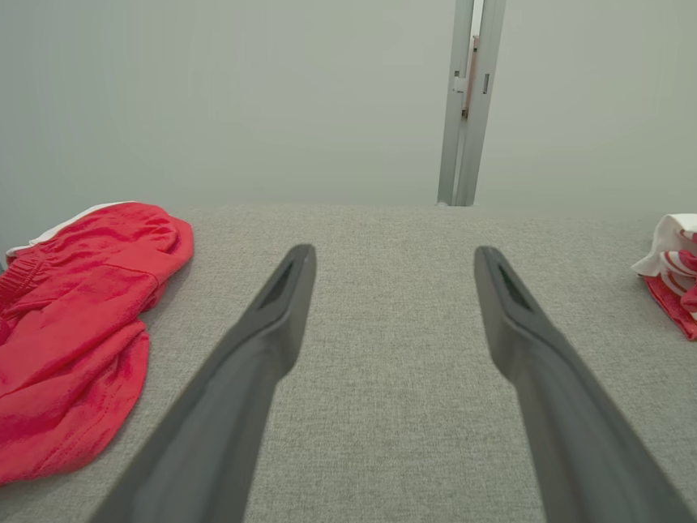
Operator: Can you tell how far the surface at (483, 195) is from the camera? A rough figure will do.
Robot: It's roughly 0.81 m from the lens.
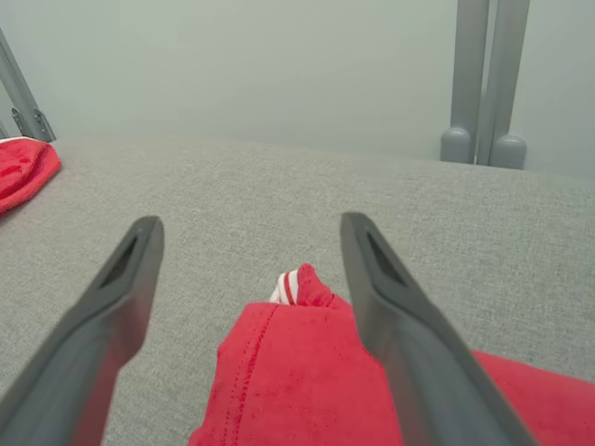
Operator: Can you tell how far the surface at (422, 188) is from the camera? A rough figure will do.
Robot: It's roughly 0.36 m from the lens.
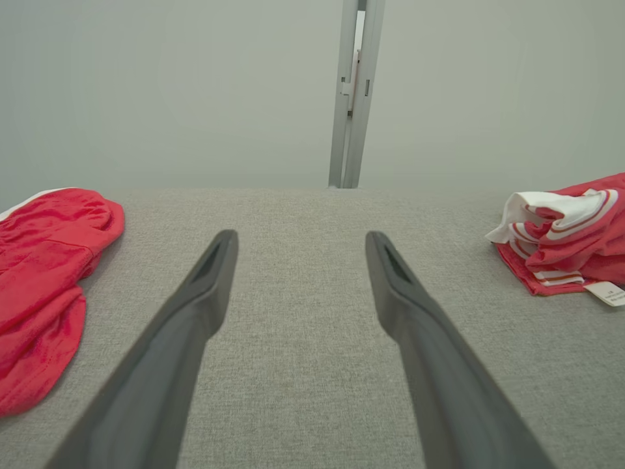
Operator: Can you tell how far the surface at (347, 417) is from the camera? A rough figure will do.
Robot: It's roughly 0.20 m from the lens.
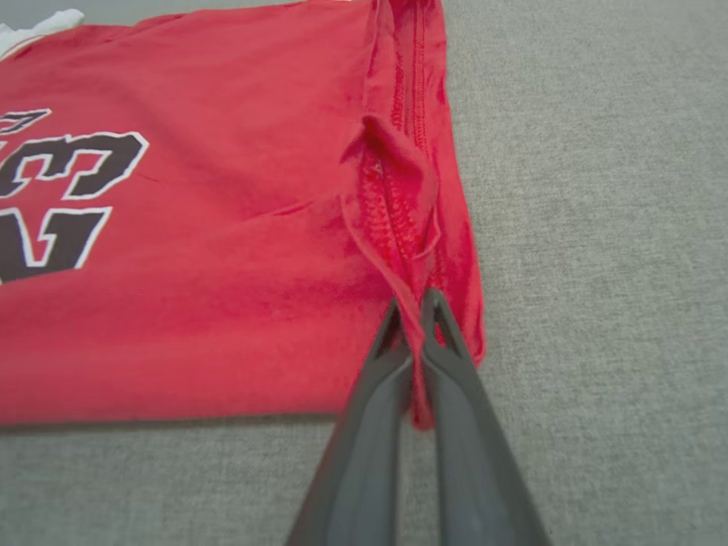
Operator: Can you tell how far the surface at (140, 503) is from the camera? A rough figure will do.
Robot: It's roughly 0.11 m from the lens.
